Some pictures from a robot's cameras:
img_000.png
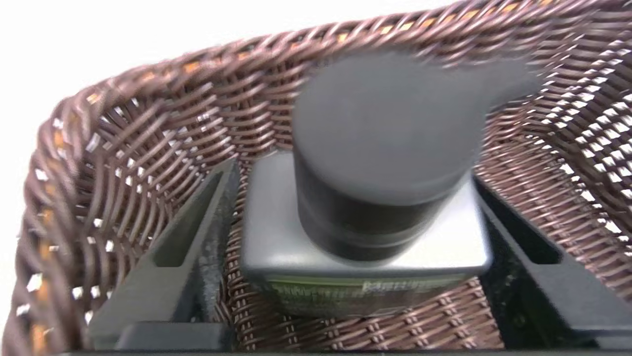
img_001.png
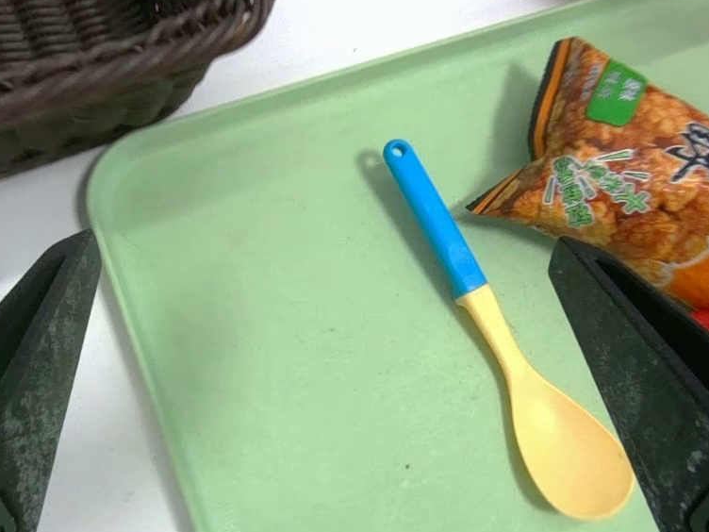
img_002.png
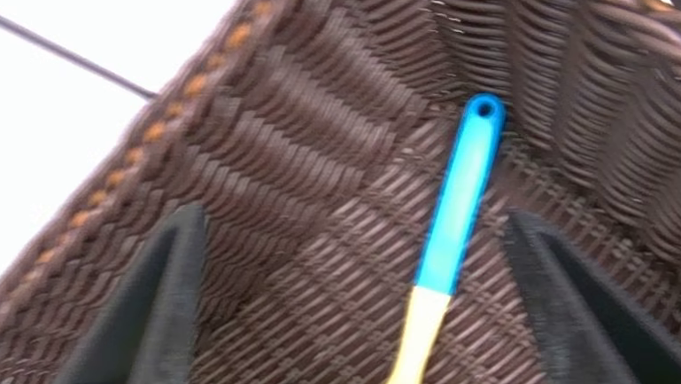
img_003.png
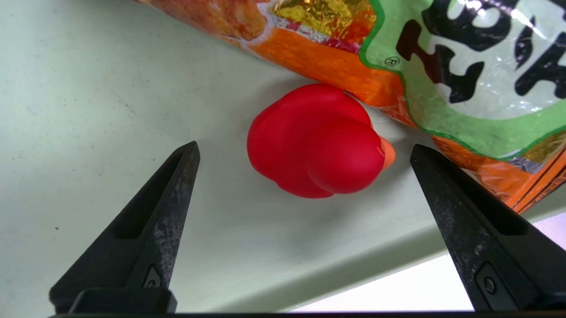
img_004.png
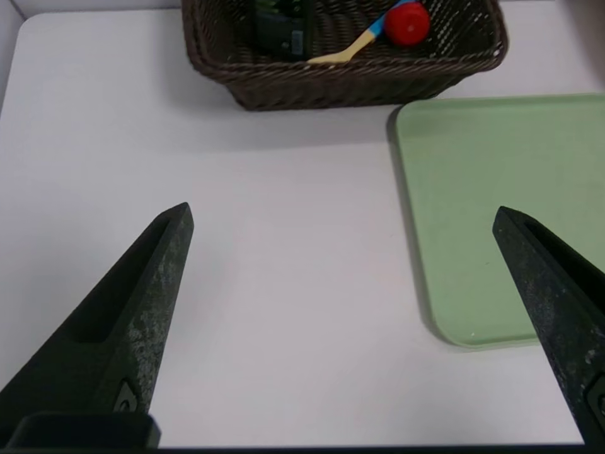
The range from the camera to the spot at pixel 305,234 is 40.4 centimeters.
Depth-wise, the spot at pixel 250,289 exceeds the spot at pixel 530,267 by 27.9 centimeters.
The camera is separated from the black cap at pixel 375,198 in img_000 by 5.1 centimeters.
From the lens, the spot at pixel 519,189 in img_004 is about 42.4 centimeters away.
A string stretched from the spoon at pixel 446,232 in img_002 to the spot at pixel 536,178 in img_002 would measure 4.2 centimeters.
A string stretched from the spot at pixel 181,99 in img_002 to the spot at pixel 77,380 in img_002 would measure 11.2 centimeters.
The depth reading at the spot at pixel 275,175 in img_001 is 28.8 centimeters.
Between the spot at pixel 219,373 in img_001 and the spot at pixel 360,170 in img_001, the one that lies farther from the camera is the spot at pixel 360,170 in img_001.
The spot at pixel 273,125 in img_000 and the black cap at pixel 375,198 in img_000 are 10.8 centimeters apart.
